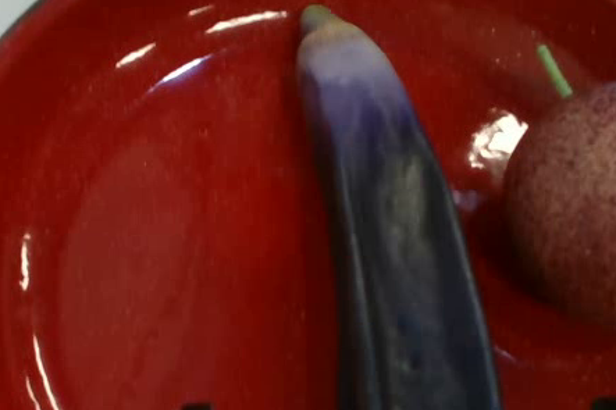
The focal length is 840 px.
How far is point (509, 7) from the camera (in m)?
0.277
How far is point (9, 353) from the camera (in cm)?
24.9
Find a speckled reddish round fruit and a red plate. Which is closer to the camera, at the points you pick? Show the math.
Speckled reddish round fruit: at (601, 205), depth ≈ 21.0 cm
Red plate: at (74, 309), depth ≈ 26.1 cm
Compare the depths: 21.0 < 26.1
Closer: speckled reddish round fruit
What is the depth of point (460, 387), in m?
0.211
